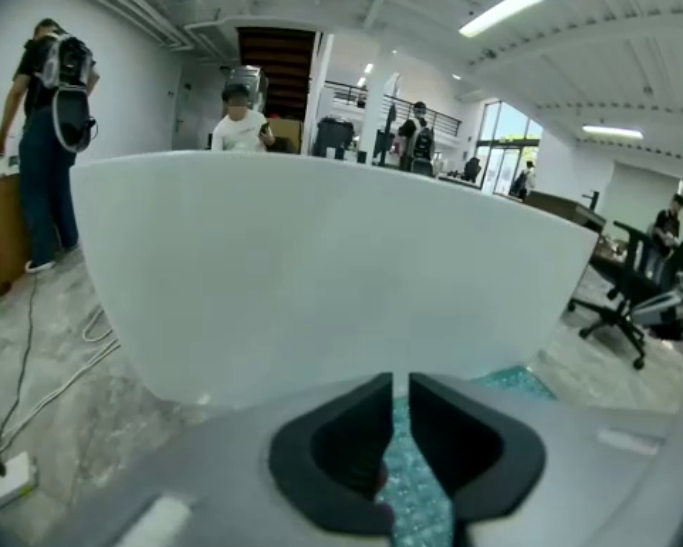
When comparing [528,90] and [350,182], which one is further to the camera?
[528,90]

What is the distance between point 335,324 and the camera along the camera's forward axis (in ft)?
1.361

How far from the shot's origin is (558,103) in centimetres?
195.2

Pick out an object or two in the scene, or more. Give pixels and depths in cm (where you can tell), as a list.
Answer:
- tub wall (328,264): 35.4 cm
- office chair (624,303)

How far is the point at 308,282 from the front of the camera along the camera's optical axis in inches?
14.43

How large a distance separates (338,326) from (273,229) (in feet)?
0.709

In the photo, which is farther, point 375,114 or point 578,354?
point 375,114

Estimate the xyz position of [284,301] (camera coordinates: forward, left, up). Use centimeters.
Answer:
(38.0, 10.0, -4.9)

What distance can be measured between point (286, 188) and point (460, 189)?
27.9 cm

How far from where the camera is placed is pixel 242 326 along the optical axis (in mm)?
394

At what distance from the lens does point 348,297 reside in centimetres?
39.0

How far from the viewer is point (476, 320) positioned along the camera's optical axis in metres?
0.463

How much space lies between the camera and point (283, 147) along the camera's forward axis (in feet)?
7.815

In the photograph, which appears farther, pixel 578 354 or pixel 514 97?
pixel 514 97

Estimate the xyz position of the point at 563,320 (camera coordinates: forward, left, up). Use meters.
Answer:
(0.858, -1.330, -0.305)

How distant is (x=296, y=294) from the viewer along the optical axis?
1.234 ft

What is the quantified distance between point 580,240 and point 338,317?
2.417ft

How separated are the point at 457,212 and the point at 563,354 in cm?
98.4
